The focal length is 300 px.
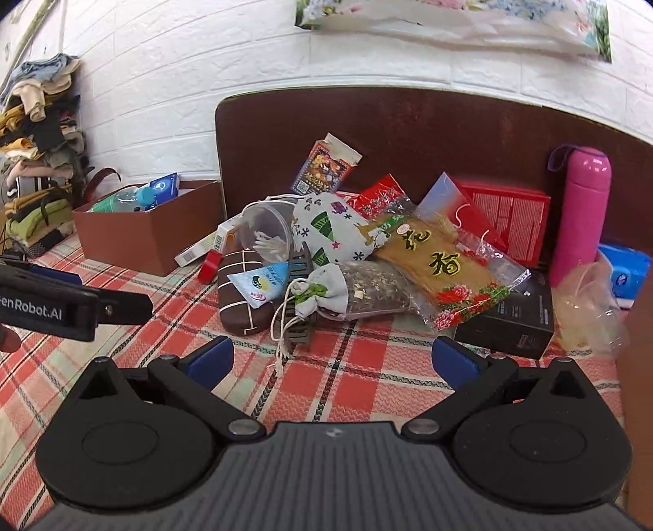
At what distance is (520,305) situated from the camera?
26.6 centimetres

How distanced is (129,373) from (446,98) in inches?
16.54

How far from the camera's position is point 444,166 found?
1.258ft

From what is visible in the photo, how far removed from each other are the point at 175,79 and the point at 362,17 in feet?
1.216

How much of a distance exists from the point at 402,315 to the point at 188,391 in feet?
0.956

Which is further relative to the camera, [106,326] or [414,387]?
[106,326]

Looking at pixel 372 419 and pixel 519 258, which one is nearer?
pixel 372 419

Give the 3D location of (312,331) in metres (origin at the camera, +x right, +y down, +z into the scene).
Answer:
(-0.022, 0.066, 0.287)

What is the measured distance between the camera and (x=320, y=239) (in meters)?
0.348

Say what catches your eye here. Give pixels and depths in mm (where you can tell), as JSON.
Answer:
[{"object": "brown cardboard box", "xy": [151, 241], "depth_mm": 393}, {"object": "brown glasses case", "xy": [240, 318]}, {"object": "black box", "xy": [514, 319], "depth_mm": 255}, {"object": "blue tissue pack", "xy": [629, 274]}, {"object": "pink flask", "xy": [580, 213], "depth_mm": 284}]

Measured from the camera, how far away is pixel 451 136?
1.185ft

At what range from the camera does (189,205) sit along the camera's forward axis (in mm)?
454

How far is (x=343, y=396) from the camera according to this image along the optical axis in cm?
24.6

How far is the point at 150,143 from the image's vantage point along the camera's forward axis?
52.9cm

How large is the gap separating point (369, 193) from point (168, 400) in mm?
392

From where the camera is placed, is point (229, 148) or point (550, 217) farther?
point (229, 148)

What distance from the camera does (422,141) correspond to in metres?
0.377

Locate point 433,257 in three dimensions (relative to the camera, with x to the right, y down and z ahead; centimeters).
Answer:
(9.4, -0.5, 28.3)
